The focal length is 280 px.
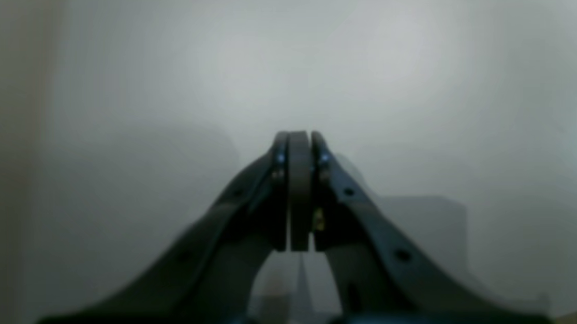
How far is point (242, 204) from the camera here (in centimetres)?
8.0

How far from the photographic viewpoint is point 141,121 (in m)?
0.159

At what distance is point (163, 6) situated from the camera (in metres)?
0.151

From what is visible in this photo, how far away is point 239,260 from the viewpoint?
0.079 metres

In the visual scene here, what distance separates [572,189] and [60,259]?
29.4 cm

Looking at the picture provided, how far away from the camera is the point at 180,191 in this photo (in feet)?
0.530

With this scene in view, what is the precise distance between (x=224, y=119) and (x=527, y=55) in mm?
161

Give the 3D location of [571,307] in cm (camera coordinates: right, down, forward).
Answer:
(15.3, 7.9, 14.4)

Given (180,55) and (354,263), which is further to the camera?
(180,55)

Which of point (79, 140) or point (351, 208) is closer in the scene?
point (351, 208)

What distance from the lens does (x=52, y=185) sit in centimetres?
16.9

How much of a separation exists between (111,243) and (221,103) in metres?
0.107

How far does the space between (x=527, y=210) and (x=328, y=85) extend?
0.125 m

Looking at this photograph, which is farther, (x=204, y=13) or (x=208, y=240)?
(x=204, y=13)

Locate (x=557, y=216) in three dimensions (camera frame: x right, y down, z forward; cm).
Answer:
(14.2, 2.9, 14.3)

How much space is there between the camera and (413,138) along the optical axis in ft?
0.487

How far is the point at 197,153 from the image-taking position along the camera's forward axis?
15.8cm

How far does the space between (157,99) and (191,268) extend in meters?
0.124

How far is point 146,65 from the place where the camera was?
0.510ft

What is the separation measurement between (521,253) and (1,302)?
317mm

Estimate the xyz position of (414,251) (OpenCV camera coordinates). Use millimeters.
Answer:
(30, 21, 66)
